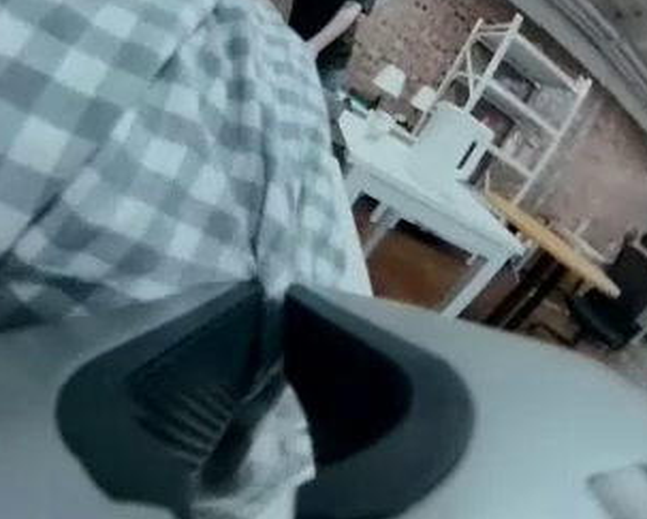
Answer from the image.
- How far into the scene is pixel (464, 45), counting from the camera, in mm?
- About 2402 mm.
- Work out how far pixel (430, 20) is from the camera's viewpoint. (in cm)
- About 231.3 cm.
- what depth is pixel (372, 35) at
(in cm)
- About 237.8 cm.
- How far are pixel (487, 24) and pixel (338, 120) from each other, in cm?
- About 259.9 cm.
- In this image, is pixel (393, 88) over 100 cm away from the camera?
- Yes.
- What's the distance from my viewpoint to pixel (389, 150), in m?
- About 1.006 m.
